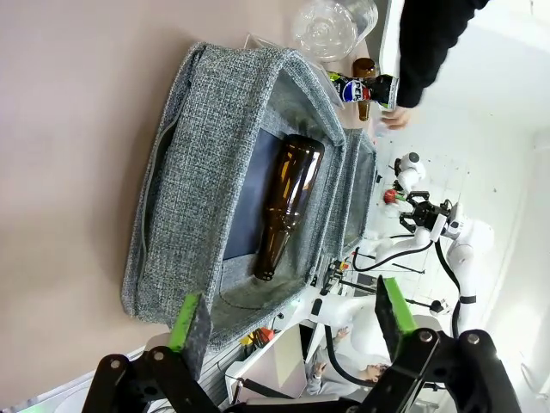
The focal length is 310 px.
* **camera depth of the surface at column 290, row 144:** 389 millimeters
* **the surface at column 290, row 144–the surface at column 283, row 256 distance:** 166 millimeters
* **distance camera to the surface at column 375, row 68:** 682 millimeters
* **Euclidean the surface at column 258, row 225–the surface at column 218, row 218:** 224 millimeters
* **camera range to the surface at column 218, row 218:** 179 millimeters
